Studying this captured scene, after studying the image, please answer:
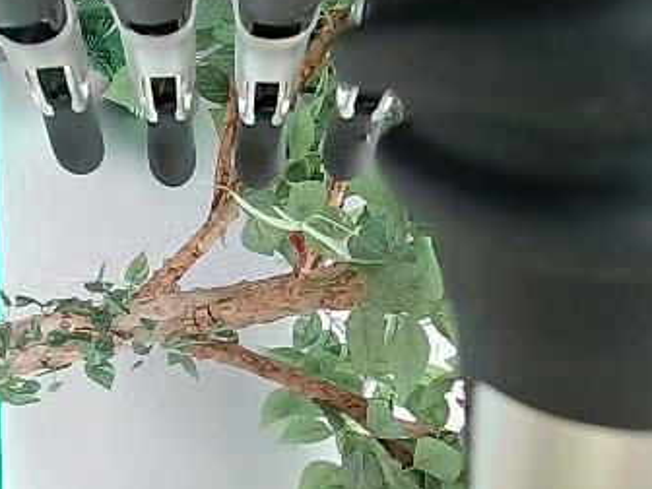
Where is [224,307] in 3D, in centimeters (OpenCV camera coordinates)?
(-10.4, 6.4, 62.0)

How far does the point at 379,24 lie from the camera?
0.063 metres

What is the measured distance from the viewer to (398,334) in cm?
54.0

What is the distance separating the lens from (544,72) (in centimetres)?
5.5

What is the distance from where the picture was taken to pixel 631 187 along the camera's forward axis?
56 mm

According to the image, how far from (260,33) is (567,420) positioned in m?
0.115

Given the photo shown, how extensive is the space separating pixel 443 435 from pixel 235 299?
0.245m

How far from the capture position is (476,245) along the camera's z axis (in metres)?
0.064

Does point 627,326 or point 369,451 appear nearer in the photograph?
point 627,326

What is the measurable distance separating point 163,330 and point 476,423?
1.859 feet

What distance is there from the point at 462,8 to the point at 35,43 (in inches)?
4.02

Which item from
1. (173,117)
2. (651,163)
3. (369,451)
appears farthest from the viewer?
(369,451)

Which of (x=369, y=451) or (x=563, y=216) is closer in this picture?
(x=563, y=216)

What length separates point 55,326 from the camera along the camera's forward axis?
59.3 centimetres

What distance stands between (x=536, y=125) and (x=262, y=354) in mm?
615

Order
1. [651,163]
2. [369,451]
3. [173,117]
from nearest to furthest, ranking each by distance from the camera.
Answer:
[651,163]
[173,117]
[369,451]

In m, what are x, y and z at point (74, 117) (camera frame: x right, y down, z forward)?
(-0.066, -0.033, 0.161)

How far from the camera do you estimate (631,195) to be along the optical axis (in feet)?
0.185

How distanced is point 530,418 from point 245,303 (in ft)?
1.844

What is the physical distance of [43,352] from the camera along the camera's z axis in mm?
587

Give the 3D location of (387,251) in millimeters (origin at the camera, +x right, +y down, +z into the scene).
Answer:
(49, 7, 516)

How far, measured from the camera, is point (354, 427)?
2.077ft
